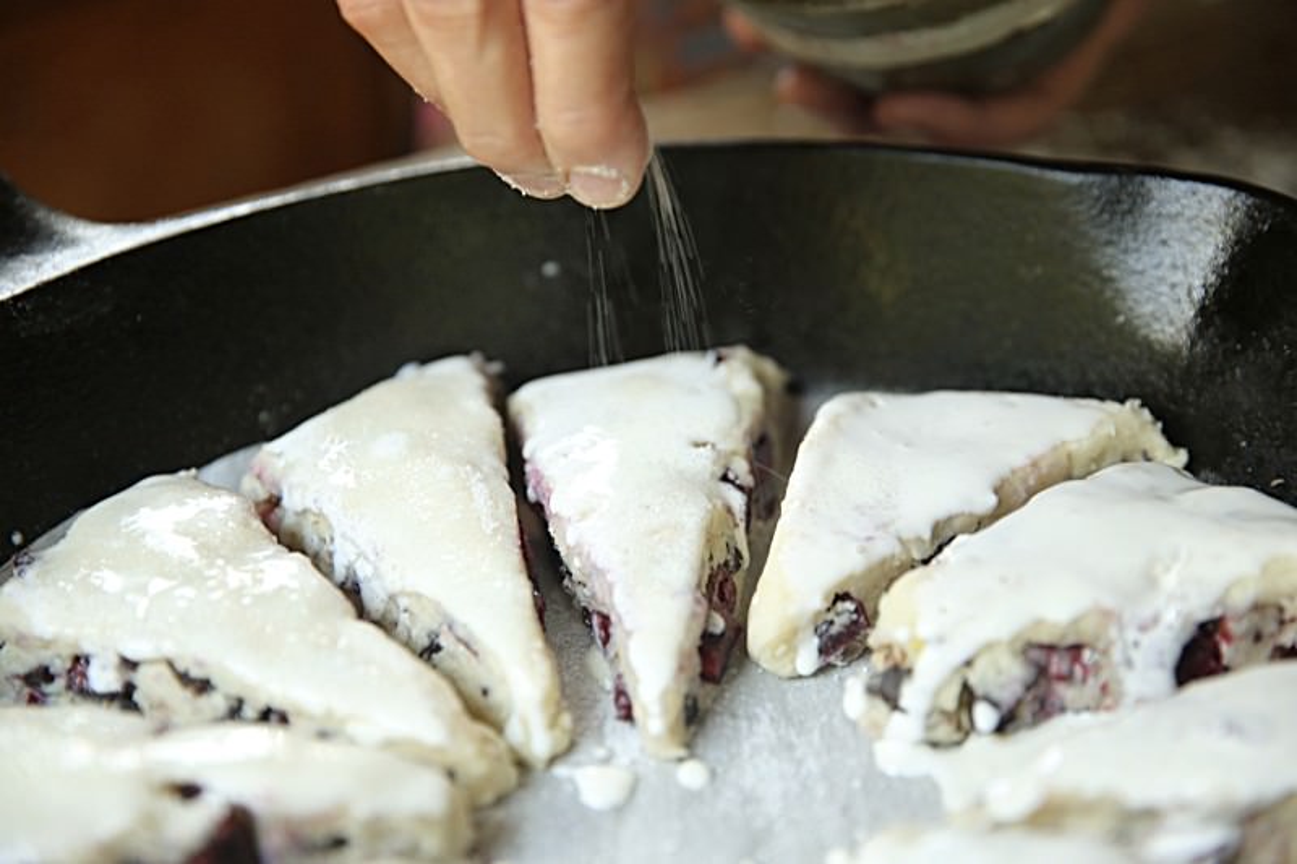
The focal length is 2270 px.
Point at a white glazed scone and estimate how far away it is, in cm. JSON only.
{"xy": [913, 501], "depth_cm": 44.6}
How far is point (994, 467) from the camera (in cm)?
45.6
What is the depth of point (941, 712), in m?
0.410
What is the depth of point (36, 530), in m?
0.469
